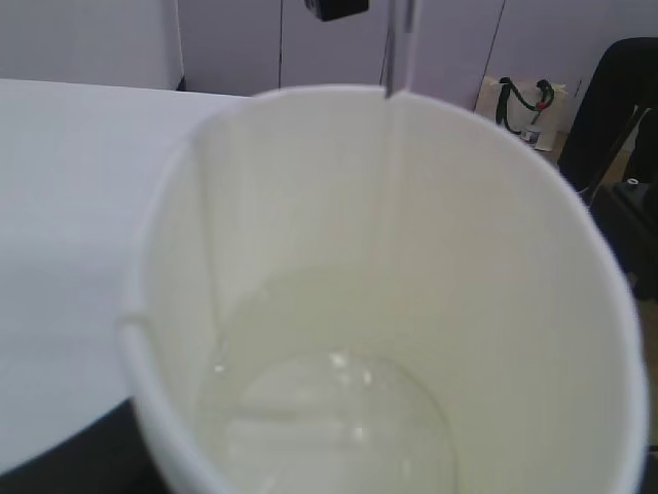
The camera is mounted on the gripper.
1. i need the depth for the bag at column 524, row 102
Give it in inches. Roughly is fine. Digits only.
95
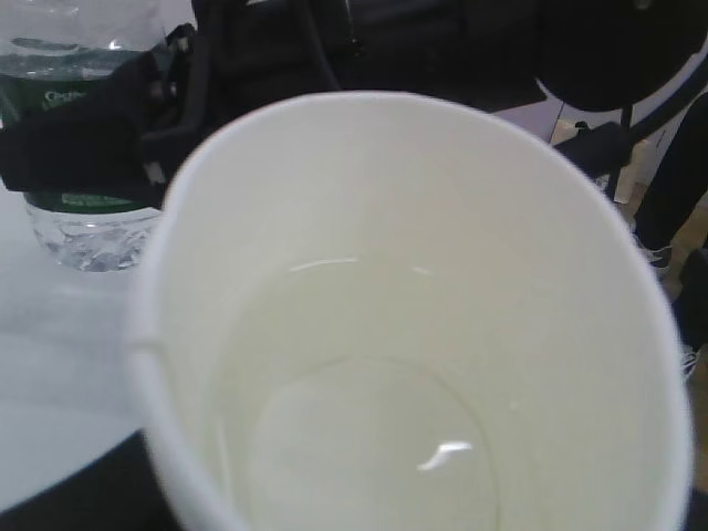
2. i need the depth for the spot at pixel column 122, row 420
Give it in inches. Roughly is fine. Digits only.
9
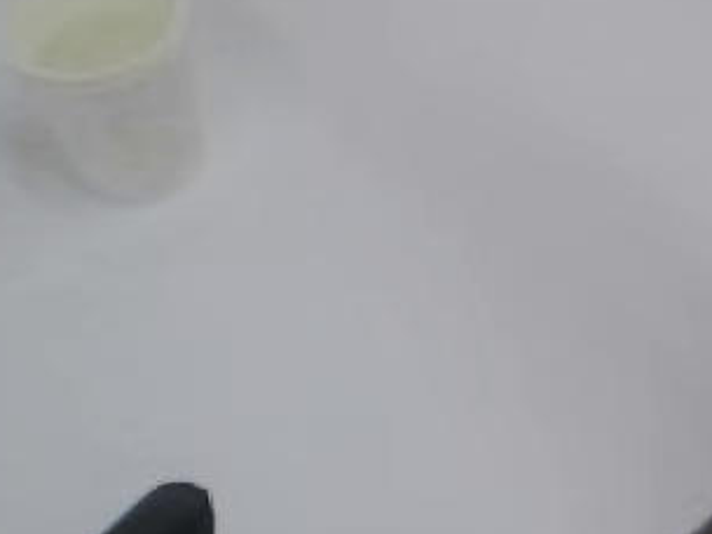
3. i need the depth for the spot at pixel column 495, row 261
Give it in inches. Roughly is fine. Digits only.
18
